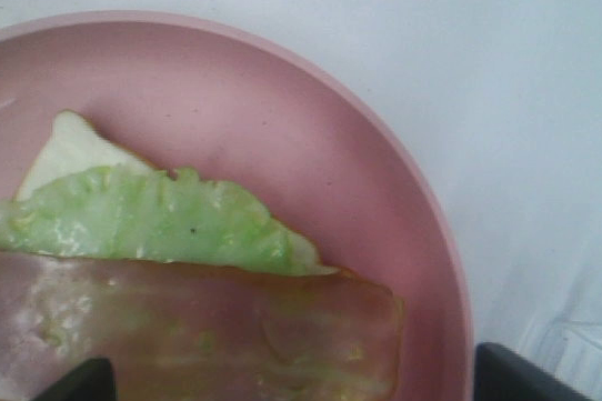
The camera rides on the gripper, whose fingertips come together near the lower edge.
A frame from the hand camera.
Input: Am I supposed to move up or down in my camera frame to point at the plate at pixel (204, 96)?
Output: Nudge it up.
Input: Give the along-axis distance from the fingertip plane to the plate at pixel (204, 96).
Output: 9.2 centimetres along the approach axis.
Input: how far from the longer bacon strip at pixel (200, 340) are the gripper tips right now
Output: Roughly 4.1 centimetres.
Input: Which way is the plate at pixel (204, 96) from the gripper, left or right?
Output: The answer is left.
